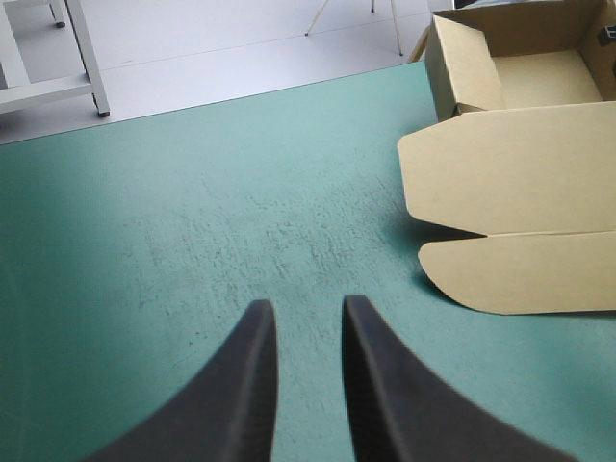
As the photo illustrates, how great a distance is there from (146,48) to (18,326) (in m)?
2.315

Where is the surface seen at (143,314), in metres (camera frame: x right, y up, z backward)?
(-0.183, -0.122, -0.546)

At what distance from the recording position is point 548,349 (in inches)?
21.43

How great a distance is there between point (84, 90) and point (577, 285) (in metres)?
2.072

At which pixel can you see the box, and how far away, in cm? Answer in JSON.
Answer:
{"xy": [510, 183], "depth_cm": 55.0}

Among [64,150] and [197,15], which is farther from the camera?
[197,15]

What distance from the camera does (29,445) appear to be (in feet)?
1.455

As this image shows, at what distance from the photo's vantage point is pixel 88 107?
2224mm

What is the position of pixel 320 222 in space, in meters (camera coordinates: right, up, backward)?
(0.022, -0.022, -0.663)

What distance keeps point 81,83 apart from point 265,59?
3.042ft

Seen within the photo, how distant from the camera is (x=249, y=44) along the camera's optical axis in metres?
2.649

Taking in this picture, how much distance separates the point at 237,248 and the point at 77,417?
0.829ft

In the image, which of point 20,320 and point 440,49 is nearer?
point 20,320

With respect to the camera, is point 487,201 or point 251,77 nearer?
point 487,201

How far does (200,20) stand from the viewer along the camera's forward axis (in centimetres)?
280.4

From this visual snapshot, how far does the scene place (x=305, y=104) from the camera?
86.6cm

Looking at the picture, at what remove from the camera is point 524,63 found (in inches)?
30.37

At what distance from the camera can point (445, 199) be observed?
22.02 inches
